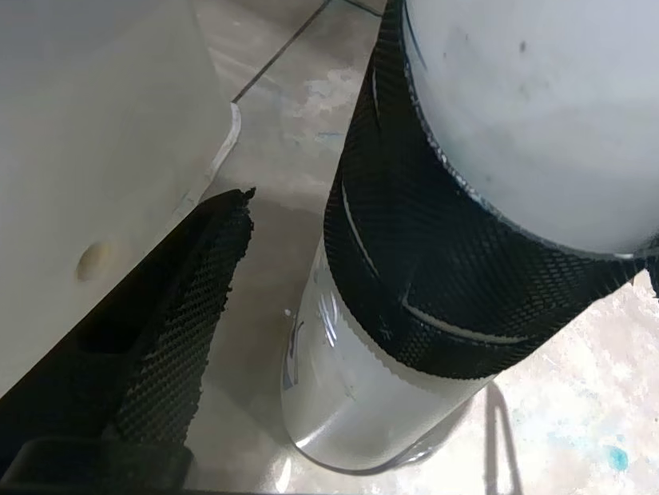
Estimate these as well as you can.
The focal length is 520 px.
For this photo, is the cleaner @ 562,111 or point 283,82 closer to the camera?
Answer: cleaner @ 562,111
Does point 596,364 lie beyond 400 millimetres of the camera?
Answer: No
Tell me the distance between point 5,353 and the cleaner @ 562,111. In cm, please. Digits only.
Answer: 21.0
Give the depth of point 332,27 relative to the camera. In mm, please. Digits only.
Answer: 386
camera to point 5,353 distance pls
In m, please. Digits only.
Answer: 0.202
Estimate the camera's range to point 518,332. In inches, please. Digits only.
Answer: 3.7
